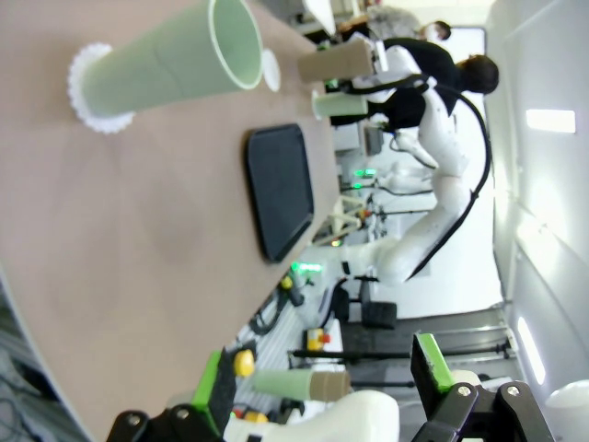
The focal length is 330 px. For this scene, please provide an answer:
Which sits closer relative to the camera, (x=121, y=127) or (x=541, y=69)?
(x=121, y=127)

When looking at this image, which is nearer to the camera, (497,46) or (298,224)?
(298,224)

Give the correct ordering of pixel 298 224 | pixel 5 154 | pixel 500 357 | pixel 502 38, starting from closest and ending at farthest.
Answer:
pixel 5 154 → pixel 298 224 → pixel 502 38 → pixel 500 357

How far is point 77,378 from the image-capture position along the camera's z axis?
0.826 ft

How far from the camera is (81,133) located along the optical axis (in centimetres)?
27.4

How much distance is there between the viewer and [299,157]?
817mm

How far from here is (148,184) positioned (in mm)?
364

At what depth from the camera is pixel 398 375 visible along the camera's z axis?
3.299 meters

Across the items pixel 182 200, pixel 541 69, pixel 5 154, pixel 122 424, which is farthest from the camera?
pixel 541 69

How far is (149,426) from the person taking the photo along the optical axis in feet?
0.272

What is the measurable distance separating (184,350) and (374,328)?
3.785m

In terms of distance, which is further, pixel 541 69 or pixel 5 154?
pixel 541 69

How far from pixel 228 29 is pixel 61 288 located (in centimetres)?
27.4

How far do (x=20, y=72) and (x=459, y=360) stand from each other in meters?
4.252

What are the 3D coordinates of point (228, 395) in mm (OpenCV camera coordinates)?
(-22, 63, 115)

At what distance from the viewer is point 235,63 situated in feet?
0.876

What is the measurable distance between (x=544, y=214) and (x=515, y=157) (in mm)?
806

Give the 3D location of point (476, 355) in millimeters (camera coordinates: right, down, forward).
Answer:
(2258, 1526, 3374)

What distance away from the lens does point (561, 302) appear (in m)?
2.349

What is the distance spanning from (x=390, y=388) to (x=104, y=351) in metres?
3.524

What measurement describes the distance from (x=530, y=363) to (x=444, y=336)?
3.883 ft

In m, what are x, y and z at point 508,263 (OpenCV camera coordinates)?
(2.873, 0.459, 3.690)

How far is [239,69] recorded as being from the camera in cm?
26.6
